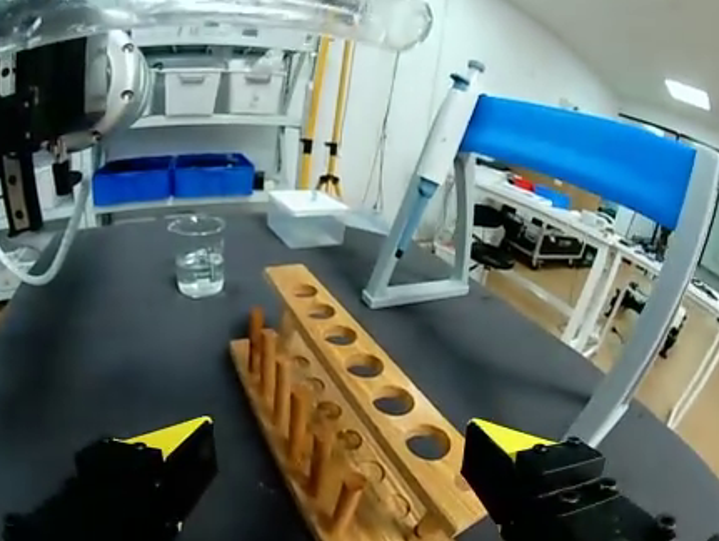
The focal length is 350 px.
Depth reading at the surface at (55, 299)? Reply in plain English.
=> That's 32.2 cm.
Depth reading at the surface at (201, 538)? Reply in plain English.
=> That's 14.6 cm.
Depth reading at the surface at (302, 131)? Reply in plain English.
=> That's 169.8 cm.
